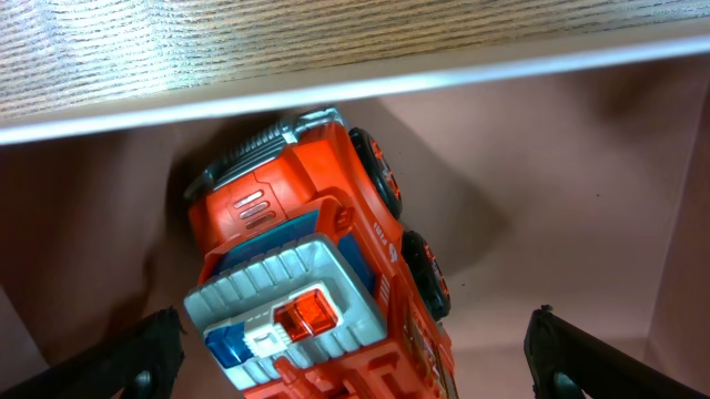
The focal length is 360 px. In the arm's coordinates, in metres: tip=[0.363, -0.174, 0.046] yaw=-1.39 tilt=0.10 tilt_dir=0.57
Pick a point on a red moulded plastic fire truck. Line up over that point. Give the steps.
Red moulded plastic fire truck: at (318, 303)
Spot straight below the gripper: (352, 327)
Error right in the image ≈ -0.006 m
Error up in the image ≈ 0.018 m
Image right, in the arm's axes = (cos(yaw), sin(yaw)) = (cos(-1.39), sin(-1.39)) = (0.180, -0.984)
Image up, in the arm's axes = (-sin(yaw), cos(yaw)) = (0.984, 0.180)
Move = error right × image right + error up × image up = -0.006 × (0.180, -0.984) + 0.018 × (0.984, 0.180) = (0.017, 0.009) m
New position = tip + move = (0.363, -0.174) + (0.017, 0.009) = (0.380, -0.165) m
Distance to move = √(0.017² + 0.009²) = 0.019 m
Lined up before the move (within 0.02 m)? 0.019 < 0.02, so yes
